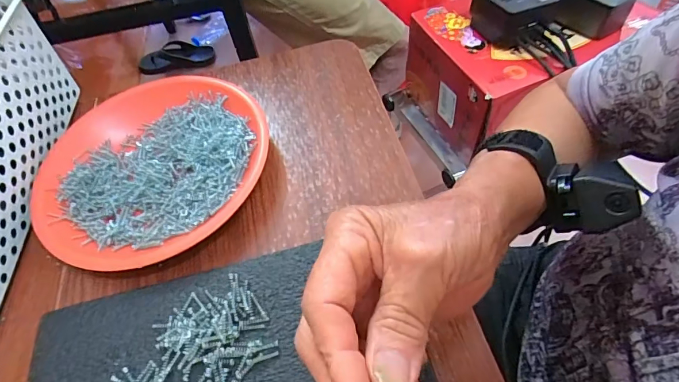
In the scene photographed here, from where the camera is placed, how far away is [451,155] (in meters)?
0.604

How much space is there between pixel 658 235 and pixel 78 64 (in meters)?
1.347

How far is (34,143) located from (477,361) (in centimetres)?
38.3

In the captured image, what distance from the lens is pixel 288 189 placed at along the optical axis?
0.345 metres

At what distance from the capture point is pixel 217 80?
15.08 inches

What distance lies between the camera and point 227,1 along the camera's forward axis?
1.861 ft

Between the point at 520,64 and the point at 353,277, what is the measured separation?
1.437 ft

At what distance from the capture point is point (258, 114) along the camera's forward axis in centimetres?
35.8

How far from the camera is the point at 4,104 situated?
1.008 ft

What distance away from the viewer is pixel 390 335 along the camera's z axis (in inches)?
6.81

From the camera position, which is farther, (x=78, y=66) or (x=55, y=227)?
(x=78, y=66)

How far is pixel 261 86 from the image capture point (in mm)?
414

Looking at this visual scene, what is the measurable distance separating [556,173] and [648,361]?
11.4cm

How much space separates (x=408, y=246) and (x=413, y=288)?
1.7cm

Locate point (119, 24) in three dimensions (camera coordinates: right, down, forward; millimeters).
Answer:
(-319, -242, 566)

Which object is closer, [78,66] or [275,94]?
[275,94]

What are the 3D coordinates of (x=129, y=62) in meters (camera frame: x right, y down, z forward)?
(-0.642, -0.393, 1.199)

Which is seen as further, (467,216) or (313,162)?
(313,162)

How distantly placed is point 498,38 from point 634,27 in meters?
0.175

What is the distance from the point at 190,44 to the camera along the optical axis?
1228mm

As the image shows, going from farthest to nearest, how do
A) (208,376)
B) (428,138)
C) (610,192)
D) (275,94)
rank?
(428,138) → (275,94) → (208,376) → (610,192)

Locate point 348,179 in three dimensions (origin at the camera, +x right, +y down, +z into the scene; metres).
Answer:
(0.007, -0.010, 0.339)

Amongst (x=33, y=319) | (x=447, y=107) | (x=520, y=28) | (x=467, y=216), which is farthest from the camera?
(x=447, y=107)
